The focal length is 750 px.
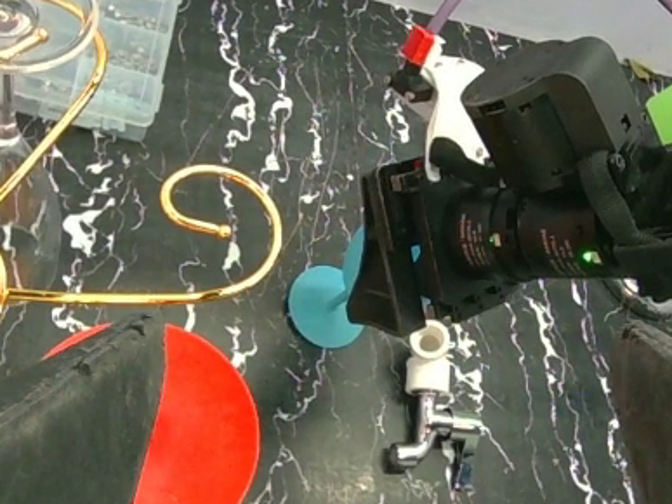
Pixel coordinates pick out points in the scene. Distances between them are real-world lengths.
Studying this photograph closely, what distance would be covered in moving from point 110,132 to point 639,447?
623 mm

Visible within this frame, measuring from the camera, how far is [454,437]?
649mm

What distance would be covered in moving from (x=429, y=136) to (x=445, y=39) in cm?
51.6

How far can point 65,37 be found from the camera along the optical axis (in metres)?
0.30

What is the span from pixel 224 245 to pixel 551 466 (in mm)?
361

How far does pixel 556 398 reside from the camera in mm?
720

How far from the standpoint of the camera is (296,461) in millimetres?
607

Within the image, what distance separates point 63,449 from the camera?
4.26 inches

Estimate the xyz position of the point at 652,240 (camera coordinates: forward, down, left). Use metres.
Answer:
(0.312, -0.005, -0.136)

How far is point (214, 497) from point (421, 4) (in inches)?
30.81

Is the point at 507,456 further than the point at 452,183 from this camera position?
Yes

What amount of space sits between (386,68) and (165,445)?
668 mm

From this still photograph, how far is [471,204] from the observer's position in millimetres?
412

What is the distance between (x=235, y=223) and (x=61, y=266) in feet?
0.49

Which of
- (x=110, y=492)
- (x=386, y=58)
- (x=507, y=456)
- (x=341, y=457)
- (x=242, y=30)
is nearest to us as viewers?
(x=110, y=492)

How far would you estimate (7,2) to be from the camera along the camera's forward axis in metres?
0.30

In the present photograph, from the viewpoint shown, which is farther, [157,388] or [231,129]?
[231,129]

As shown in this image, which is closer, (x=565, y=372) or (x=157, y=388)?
(x=157, y=388)

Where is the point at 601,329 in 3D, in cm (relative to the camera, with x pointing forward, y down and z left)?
(78.0, 8.2, -28.4)

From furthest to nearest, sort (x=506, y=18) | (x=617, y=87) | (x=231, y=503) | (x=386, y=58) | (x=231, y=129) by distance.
1. (x=506, y=18)
2. (x=386, y=58)
3. (x=231, y=129)
4. (x=617, y=87)
5. (x=231, y=503)

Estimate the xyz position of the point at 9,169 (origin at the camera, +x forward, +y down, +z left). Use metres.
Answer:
(0.364, -0.039, 0.152)

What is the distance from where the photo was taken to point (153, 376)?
148 mm

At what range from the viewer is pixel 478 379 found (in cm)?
69.9
